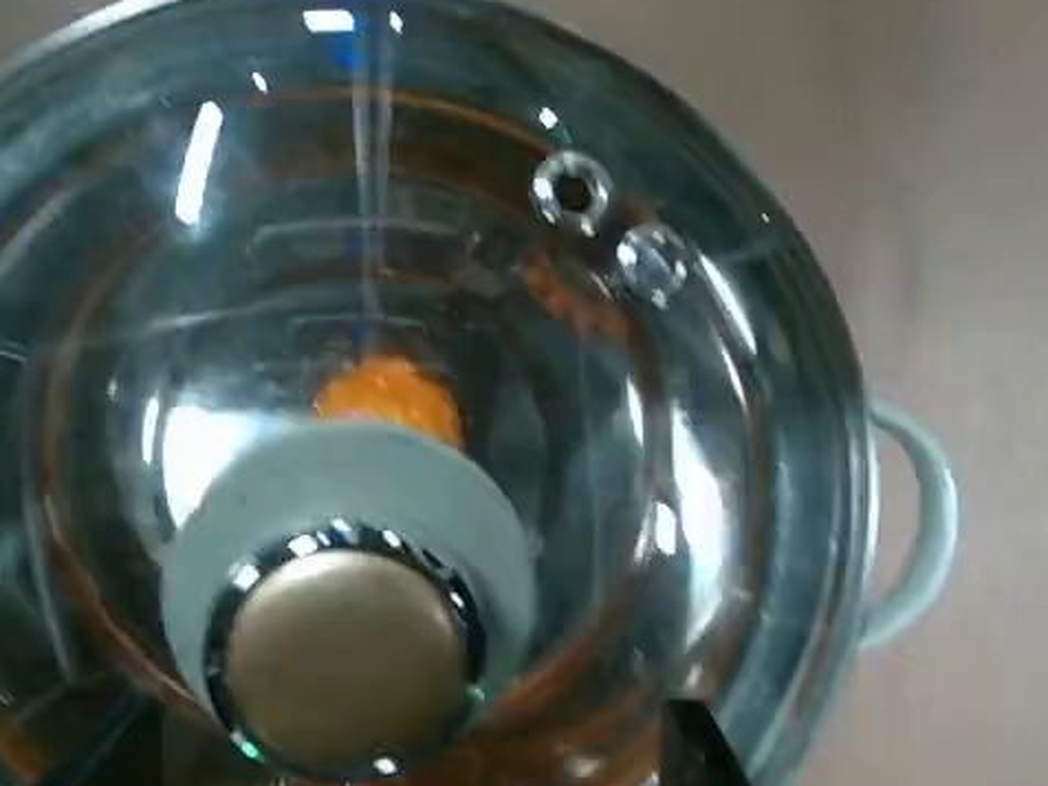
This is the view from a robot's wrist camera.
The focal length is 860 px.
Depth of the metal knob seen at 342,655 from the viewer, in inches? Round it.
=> 5 inches.
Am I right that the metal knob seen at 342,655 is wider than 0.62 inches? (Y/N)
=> Y.
